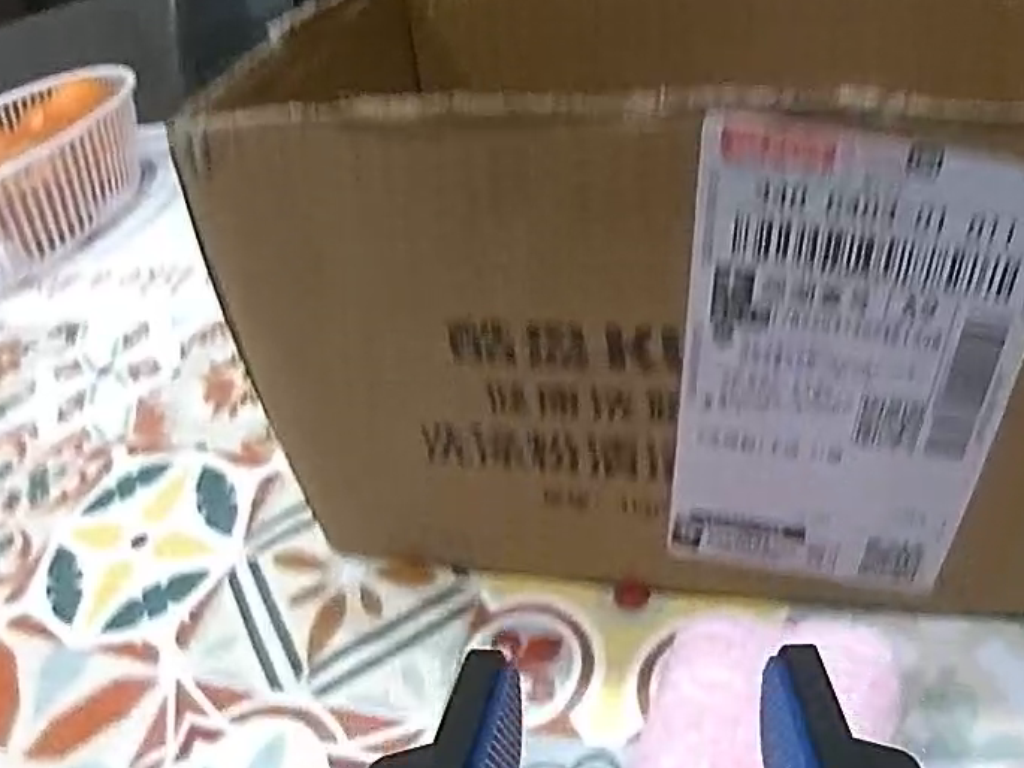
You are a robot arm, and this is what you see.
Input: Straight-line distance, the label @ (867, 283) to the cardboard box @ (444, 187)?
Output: ~0.089 m.
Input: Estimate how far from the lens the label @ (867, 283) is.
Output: ~0.180 m.
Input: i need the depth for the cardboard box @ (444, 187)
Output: ~0.184 m.
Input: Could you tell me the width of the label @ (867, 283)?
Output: ~0.073 m.
